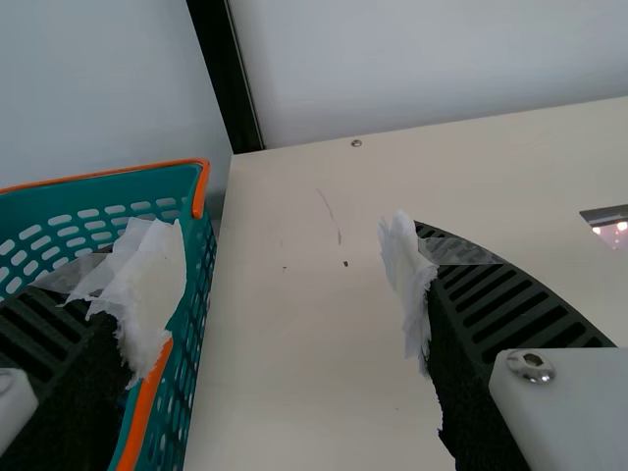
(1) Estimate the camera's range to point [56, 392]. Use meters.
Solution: 0.070 m
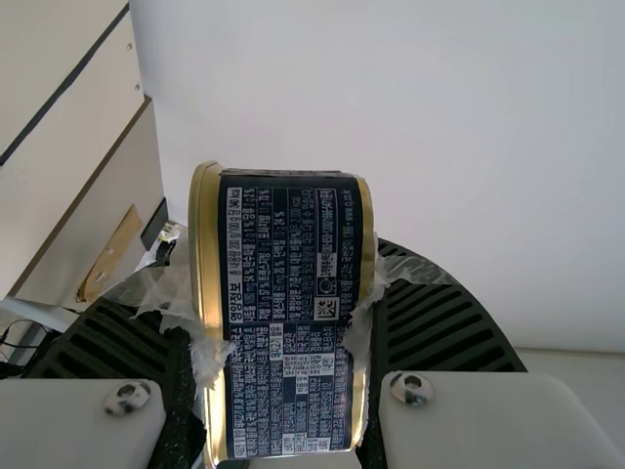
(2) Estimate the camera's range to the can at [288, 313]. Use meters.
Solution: 0.099 m
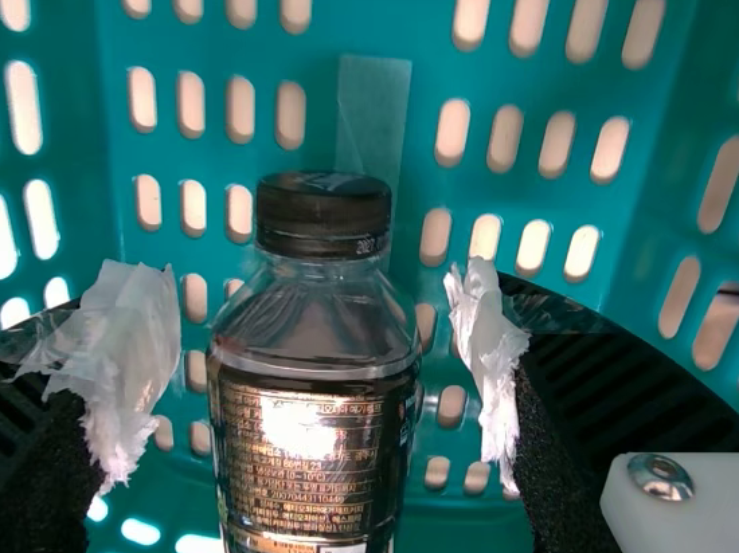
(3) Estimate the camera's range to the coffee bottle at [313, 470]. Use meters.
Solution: 0.150 m
